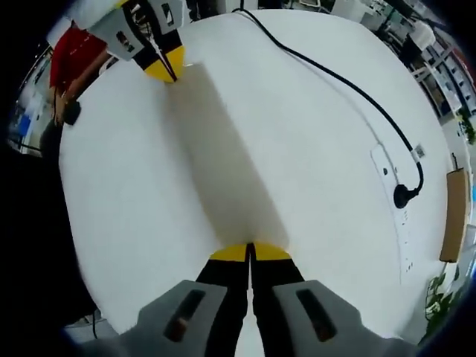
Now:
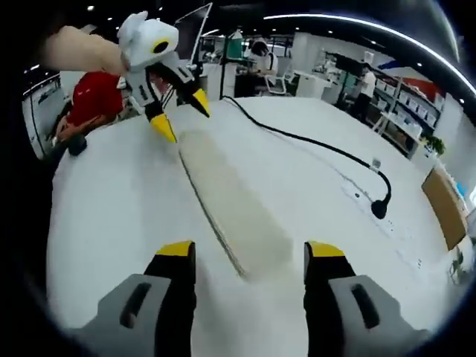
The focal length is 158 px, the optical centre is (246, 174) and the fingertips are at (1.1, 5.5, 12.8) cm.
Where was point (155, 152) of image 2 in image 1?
[151, 103]
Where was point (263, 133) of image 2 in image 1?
[287, 59]
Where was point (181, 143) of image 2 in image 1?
[179, 84]
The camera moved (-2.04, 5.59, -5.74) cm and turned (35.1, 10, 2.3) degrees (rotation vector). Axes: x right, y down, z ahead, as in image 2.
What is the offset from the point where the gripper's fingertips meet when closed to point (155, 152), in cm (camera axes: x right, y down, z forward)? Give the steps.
Same point in image 1: (151, 103)
Lens distortion: too large to triangulate
Depth by eye ≈ 25.4 cm
Right of the camera ≈ -16.8 cm
Down from the camera ≈ -3.9 cm
From the fingertips = (right, down, depth) − fingertips = (-16.8, -3.9, 25.4) − (1.1, 5.5, 12.8) = (-17.9, -9.4, 12.6) cm
Is that point where the fingertips would close? no
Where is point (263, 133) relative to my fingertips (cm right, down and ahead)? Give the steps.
Same point in image 1: (287, 59)
Lens distortion: too large to triangulate
Depth by eye ≈ 34.4 cm
Right of the camera ≈ 3.9 cm
Down from the camera ≈ -9.1 cm
From the fingertips = (right, down, depth) − fingertips = (3.9, -9.1, 34.4) − (1.1, 5.5, 12.8) = (2.8, -14.6, 21.6) cm
Is that point where the fingertips would close? no
